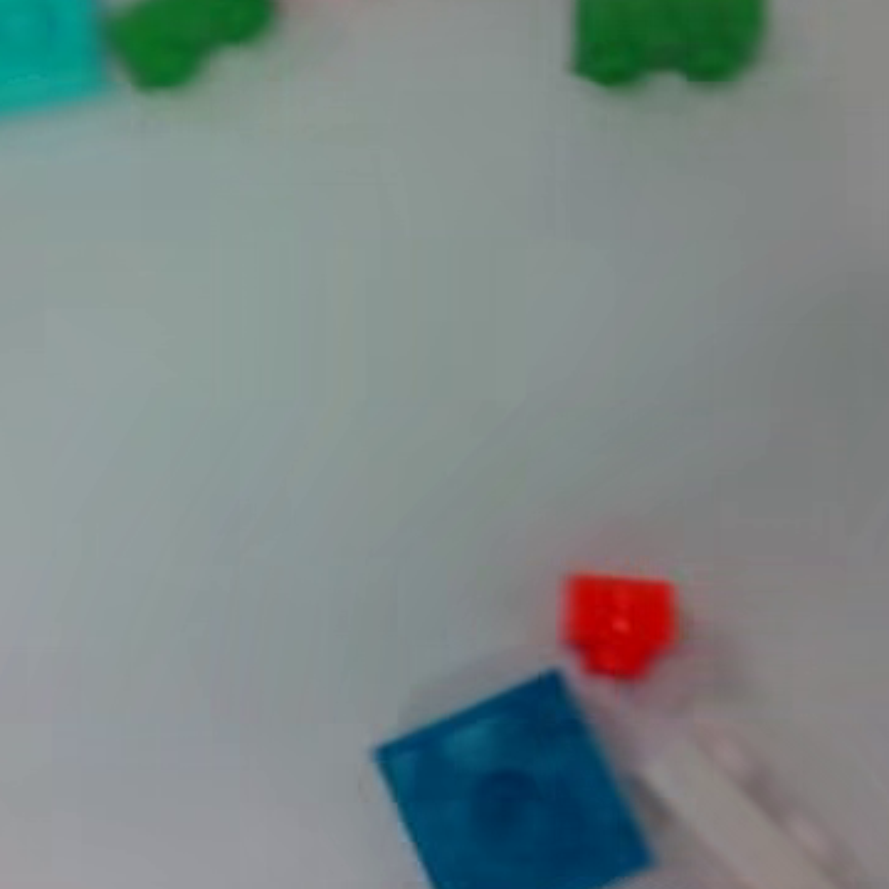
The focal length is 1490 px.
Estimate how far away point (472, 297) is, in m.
0.262
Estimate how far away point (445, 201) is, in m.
0.268
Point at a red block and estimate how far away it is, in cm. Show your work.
Position in the image: (621, 621)
Edges: (565, 622), (676, 632)
Span in pixels = √((676 - 565)² + (632 - 622)²) = 111 px
True span ≈ 1.6 cm
Distance = focal length · true span / span in pixels = 1490 · 1.6 / 111 = 21.5 cm
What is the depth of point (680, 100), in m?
0.267
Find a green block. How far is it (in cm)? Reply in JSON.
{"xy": [221, 3], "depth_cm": 27.4}
